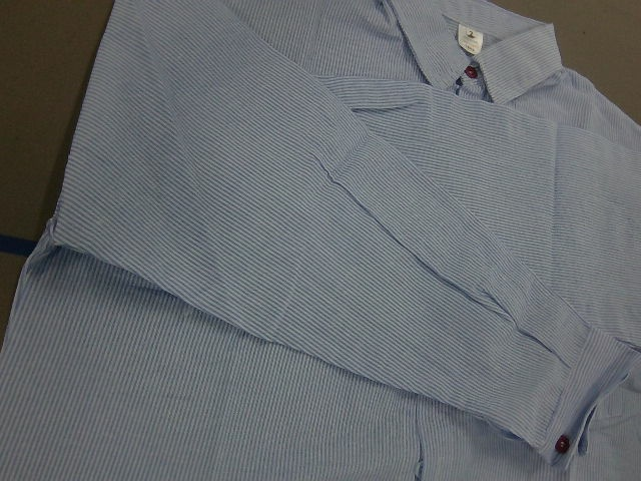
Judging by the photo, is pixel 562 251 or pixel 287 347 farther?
pixel 562 251

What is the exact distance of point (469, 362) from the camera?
1.156 feet

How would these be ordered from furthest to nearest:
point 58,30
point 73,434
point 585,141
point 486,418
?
1. point 585,141
2. point 486,418
3. point 58,30
4. point 73,434

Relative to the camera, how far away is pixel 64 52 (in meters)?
0.30

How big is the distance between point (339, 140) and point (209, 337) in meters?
0.17

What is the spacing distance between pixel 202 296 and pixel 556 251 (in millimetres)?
297

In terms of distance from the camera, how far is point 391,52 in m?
0.39

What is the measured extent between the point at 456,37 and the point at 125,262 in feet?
1.10

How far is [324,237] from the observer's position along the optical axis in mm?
334

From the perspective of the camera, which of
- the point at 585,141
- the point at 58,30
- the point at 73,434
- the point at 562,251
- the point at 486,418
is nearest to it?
the point at 73,434

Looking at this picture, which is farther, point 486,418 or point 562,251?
point 562,251

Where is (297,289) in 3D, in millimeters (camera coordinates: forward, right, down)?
(320, -16, 32)

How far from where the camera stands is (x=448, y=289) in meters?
0.36

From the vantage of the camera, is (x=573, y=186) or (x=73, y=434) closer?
(x=73, y=434)

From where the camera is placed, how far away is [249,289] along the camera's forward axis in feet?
1.02

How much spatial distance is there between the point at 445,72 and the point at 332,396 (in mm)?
282

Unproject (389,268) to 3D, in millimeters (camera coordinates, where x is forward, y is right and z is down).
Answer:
(346, 51, 18)

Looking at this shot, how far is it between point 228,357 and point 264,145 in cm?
14.8

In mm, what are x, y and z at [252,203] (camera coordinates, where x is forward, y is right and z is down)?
(323, -47, -27)

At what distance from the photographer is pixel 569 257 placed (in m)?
0.40

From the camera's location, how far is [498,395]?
0.35 meters

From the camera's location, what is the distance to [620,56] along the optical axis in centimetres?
48.7

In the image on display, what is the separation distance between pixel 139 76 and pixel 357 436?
285 millimetres
